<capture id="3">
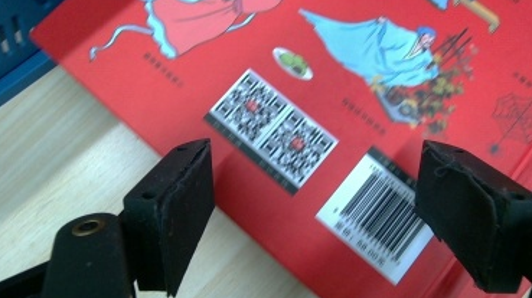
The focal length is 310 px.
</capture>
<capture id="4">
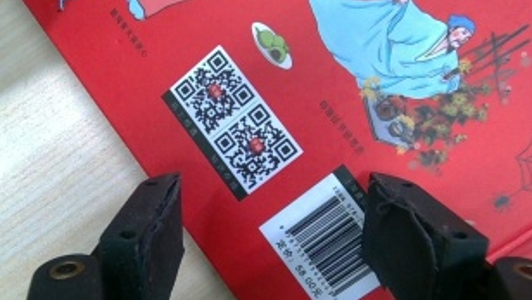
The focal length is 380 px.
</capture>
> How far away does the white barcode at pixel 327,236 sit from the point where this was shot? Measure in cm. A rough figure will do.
Approximately 10 cm.
